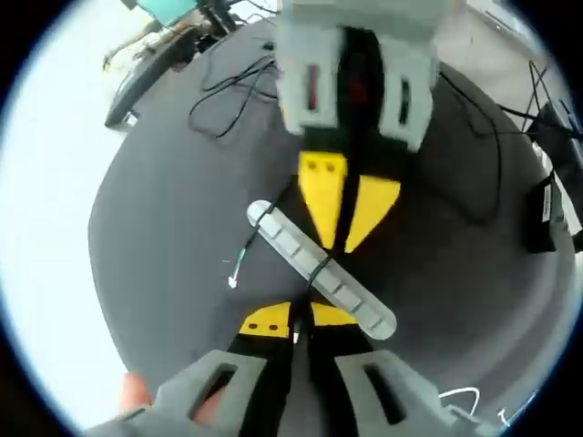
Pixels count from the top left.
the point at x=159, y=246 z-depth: 166 millimetres
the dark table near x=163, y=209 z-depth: 174 millimetres
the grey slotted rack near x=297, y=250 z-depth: 116 millimetres
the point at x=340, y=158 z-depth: 85 millimetres
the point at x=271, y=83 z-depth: 168 millimetres
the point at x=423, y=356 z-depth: 86 millimetres
